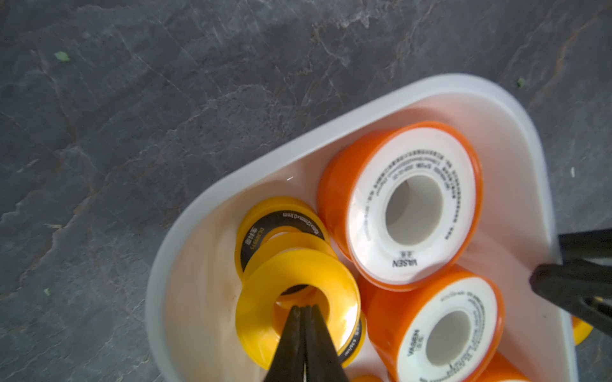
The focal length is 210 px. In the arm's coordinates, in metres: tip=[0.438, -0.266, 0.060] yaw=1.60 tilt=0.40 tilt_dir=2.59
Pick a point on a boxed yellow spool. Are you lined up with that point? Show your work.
Boxed yellow spool: at (265, 318)
Where the gripper would land: (302, 309)
Gap right in the picture: about -0.017 m
Gap up in the picture: about -0.001 m
Picture right, in the arm's axes = (cos(yaw), sin(yaw)) = (cos(1.60), sin(1.60)) = (-0.029, 1.000)
Picture up, in the arm's axes = (-sin(yaw), cos(yaw)) = (-1.000, -0.029)
Move = gap right * picture right + gap up * picture up = -0.017 * (-0.029, 1.000) + (-0.001) * (-1.000, -0.029) = (0.001, -0.017) m
Goal = tip + move = (0.438, -0.266) + (0.001, -0.017) = (0.439, -0.283) m
Length of the move = sqrt(0.001^2 + (-0.017)^2) = 0.017 m
Lined up (within 0.02 m)? 0.017 < 0.02, so yes
